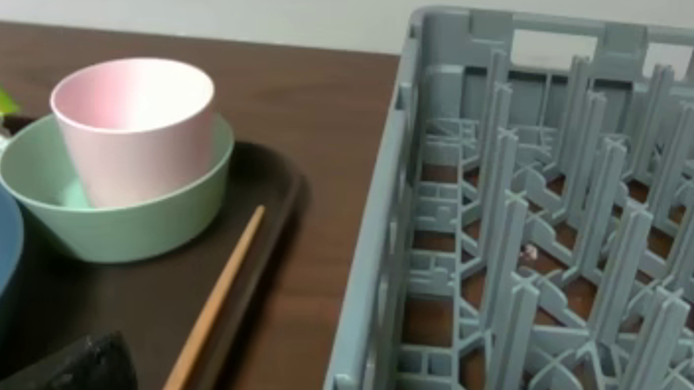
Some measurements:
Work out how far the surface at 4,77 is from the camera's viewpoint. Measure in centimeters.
54.7 cm.

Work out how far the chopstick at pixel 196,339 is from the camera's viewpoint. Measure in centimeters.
30.9 cm.

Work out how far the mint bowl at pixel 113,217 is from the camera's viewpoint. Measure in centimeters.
33.1 cm.

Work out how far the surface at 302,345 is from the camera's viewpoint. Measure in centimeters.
31.2 cm.

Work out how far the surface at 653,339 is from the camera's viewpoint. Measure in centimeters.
22.8 cm.

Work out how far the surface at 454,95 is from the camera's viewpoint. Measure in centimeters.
45.8 cm.

